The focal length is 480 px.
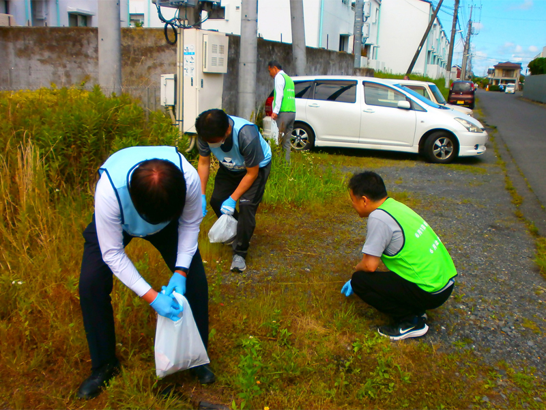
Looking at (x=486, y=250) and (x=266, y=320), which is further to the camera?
(x=486, y=250)

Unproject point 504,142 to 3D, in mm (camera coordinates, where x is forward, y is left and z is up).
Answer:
(13492, -6571, 1771)

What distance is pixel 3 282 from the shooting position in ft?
11.1

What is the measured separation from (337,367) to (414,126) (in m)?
7.48

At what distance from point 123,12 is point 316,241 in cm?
1968

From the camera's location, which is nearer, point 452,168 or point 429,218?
point 429,218

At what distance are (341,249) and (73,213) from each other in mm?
2634

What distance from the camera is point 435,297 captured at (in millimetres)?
3123

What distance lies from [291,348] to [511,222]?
415 cm

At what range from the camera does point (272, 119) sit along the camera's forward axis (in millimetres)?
7922

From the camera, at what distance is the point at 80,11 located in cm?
1906

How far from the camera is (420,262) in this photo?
10.1 ft

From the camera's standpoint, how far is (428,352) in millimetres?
3102

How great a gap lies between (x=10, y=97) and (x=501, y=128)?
16.2 metres

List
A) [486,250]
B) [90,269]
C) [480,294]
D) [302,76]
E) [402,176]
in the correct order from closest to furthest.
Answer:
[90,269] < [480,294] < [486,250] < [402,176] < [302,76]

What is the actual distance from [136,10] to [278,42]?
1655cm

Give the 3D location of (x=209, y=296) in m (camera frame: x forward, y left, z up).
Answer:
(3.62, 0.48, -0.69)

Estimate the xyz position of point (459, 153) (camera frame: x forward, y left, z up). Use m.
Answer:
(9.55, -3.75, 1.03)

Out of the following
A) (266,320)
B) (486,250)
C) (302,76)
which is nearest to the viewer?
(266,320)

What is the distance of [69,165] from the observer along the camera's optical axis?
504 cm

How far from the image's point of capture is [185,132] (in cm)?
701

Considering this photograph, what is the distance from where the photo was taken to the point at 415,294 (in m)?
3.11

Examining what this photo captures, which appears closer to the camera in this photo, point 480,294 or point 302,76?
point 480,294
